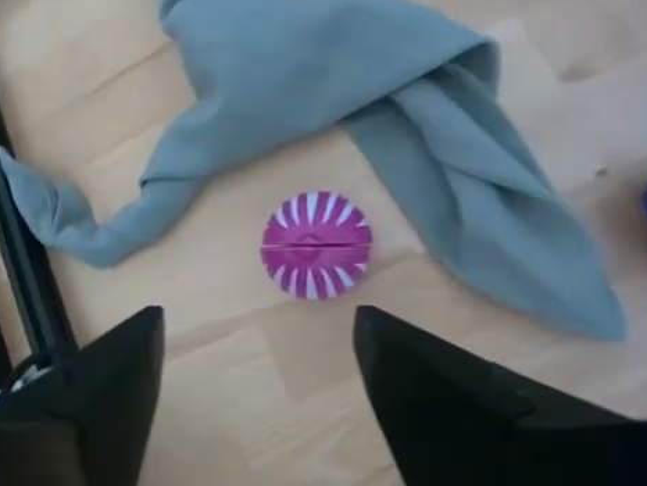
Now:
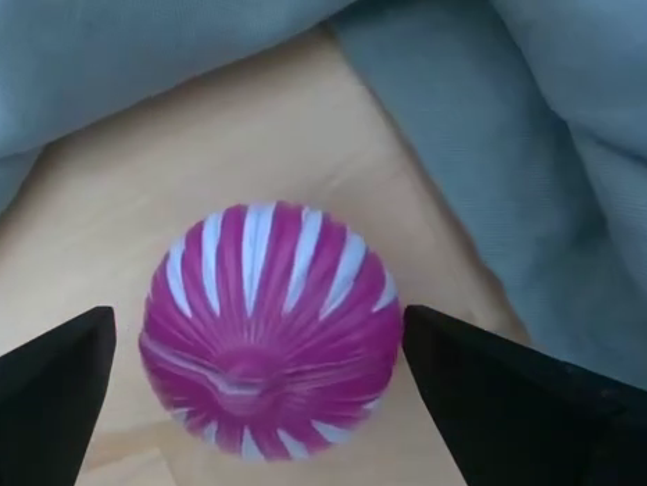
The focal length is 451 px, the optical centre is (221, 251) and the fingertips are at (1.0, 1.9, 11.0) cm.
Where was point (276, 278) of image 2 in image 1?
[320, 212]
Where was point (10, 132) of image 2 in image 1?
[202, 164]
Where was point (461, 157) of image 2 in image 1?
[399, 176]
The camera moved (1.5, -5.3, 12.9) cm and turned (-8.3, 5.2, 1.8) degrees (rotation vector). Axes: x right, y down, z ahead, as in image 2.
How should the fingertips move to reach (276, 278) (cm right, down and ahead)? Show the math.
In image 1: (320, 212)
Lens distortion: small
Corrected for the turn = (320, 212) rotated by (8.3, -5.2, -1.8) degrees = (277, 143)
Disparity in y = 143 - 278 = -135 px
Pixels from centre = 143 - 251 = -108 px
Depth = (focal length * move down - pixels from centre * move ahead) / disparity = (451 * (-5.3) - (-108) * 12.9) / (-135) = (-2390.3 - (-1393.2)) / (-135) = -997.1 / (-135) = 7.4 cm
Right of the camera = (x - centre x) * depth / focal length = (276 - 221) * 7.4 / 451 = 0.9 cm
Down from the camera = (y - centre y) * depth / focal length = (278 - 251) * 7.4 / 451 = 0.4 cm
From the fingertips = (right, down, depth) - fingertips = (0.9, 0.4, 7.4) - (1.0, 1.9, 11.0) = (-0.1, -1.5, -3.6) cm
If I closed now, would that point be between the fingertips? no
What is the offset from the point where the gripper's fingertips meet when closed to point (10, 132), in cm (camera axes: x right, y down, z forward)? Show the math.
In image 1: (202, 164)
Lens distortion: small
Corrected for the turn = (202, 164) rotated by (8.3, -5.2, -1.8) degrees = (155, 94)
Disparity in x = 155 - 10 = 145 px
Pixels from centre = 155 - 221 = -66 px
Depth = (focal length * move right - pixels from centre * move ahead) / disparity = (451 * 1.5 - (-66) * 12.9) / 145 = (676.5 - (-851.4)) / 145 = 1527.9 / 145 = 10.5 cm
Right of the camera = (x - centre x) * depth / focal length = (10 - 221) * 10.5 / 451 = -4.9 cm
Down from the camera = (y - centre y) * depth / focal length = (132 - 251) * 10.5 / 451 = -2.8 cm
From the fingertips = (right, down, depth) - fingertips = (-4.9, -2.8, 10.5) - (1.0, 1.9, 11.0) = (-5.9, -4.7, -0.5) cm
If I closed now, would that point be between the fingertips? no
